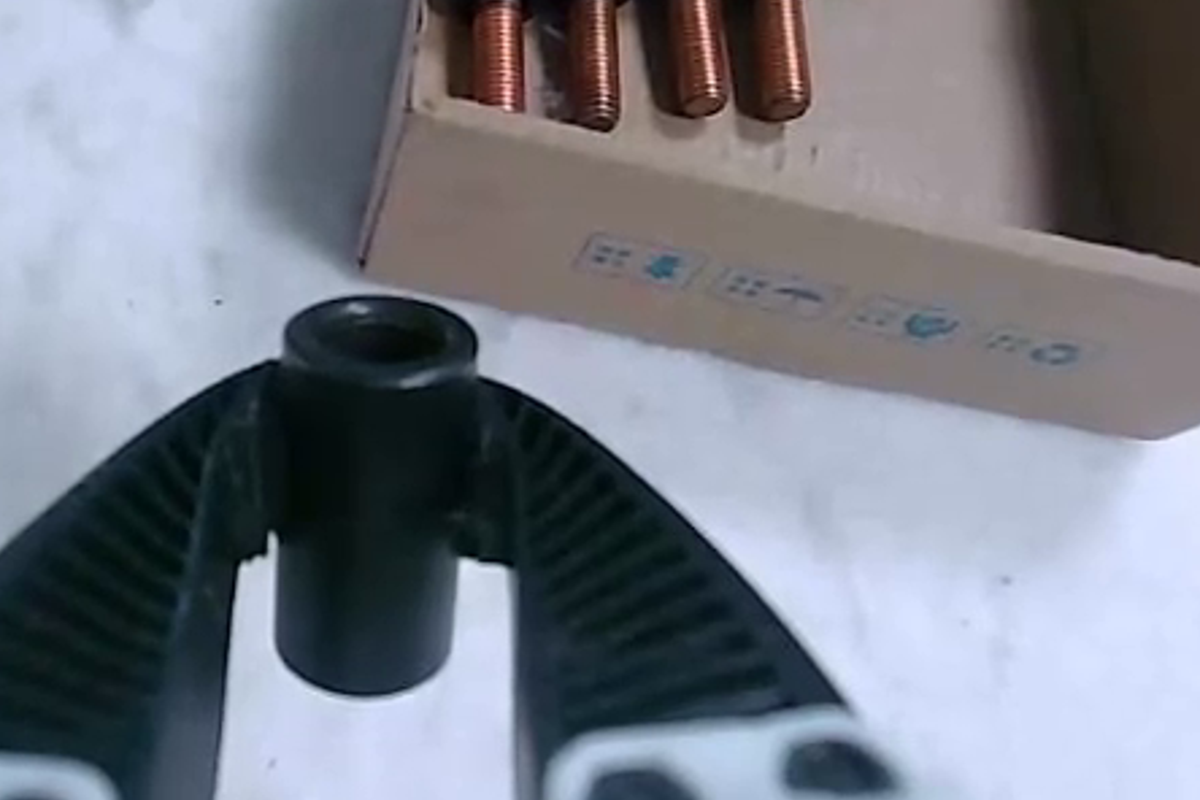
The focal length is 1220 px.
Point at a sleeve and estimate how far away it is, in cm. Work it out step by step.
Location: (374, 522)
Opposite edges: (288, 496), (474, 500)
Apparent span = sqrt((474 - 288)^2 + (500 - 496)^2) = 186 px
True span: about 1.9 cm
Depth = focal length * true span / apparent span = 1220 * 1.9 / 186 = 12.5 cm
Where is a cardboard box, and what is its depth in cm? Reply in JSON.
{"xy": [766, 309], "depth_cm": 19.8}
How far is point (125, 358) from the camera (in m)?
0.197
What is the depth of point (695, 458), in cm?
20.5
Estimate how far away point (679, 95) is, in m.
0.234
